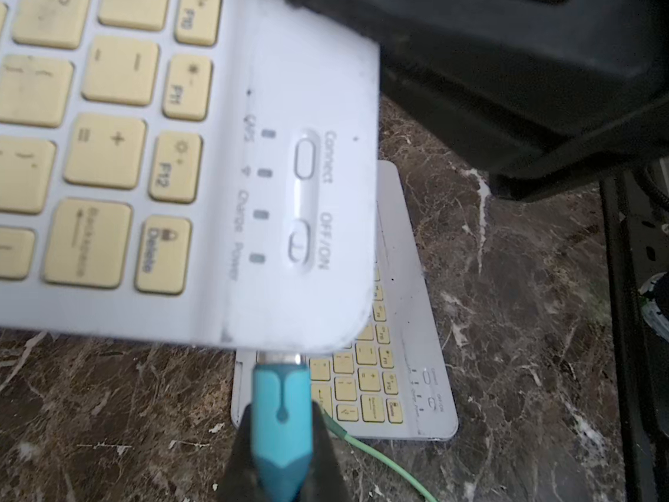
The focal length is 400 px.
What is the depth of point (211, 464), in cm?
24.4
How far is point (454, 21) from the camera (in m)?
0.077
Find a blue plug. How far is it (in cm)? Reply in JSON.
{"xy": [281, 398], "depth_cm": 7.2}
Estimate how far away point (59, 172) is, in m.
0.079
